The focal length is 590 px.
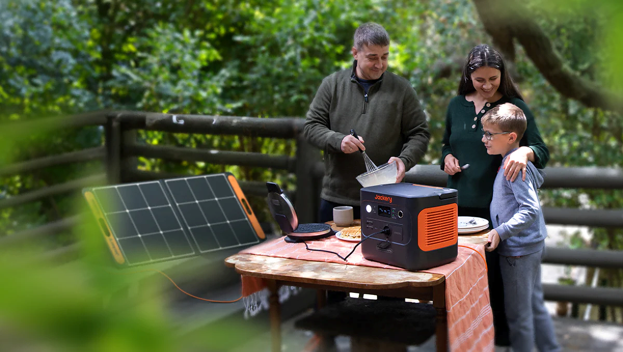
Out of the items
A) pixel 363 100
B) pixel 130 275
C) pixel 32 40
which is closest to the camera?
pixel 130 275

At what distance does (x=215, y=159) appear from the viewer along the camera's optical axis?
424 cm

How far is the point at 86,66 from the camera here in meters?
6.42

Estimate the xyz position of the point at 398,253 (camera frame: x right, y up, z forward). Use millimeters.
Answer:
(289, -257, 1964)

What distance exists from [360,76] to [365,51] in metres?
0.19

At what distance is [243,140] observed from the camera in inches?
197

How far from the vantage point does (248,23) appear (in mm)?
7543

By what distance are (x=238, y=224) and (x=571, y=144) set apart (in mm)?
4229

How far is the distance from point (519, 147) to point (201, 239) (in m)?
1.71

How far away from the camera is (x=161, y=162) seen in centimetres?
582

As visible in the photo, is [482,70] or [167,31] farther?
[167,31]

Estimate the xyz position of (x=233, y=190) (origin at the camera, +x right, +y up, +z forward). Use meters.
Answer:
(-0.46, -0.09, 3.47)

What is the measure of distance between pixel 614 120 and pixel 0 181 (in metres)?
6.29

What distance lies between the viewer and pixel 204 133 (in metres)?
4.22

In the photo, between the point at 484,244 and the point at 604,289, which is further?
the point at 604,289

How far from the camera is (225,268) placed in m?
3.50

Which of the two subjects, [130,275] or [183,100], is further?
[183,100]

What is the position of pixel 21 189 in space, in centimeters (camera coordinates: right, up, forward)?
(-129, -6, 263)

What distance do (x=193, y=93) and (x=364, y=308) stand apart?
16.5ft

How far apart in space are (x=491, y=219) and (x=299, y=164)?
1597 mm

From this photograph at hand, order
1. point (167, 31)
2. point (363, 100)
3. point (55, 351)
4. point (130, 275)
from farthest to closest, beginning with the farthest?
1. point (167, 31)
2. point (363, 100)
3. point (130, 275)
4. point (55, 351)

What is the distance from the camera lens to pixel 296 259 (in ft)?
7.06

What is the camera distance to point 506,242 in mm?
2387
